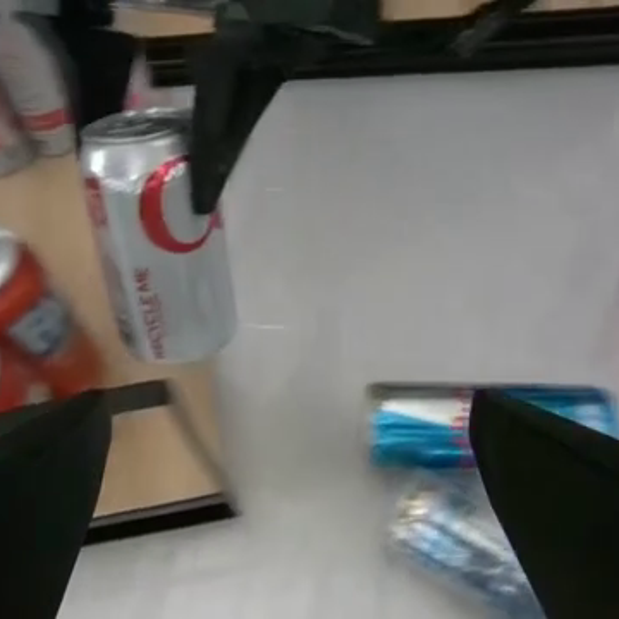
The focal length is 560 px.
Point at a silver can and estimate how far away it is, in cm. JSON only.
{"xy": [162, 243], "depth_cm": 25.3}
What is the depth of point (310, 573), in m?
0.328
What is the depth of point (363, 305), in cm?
42.6
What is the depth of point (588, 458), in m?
0.075
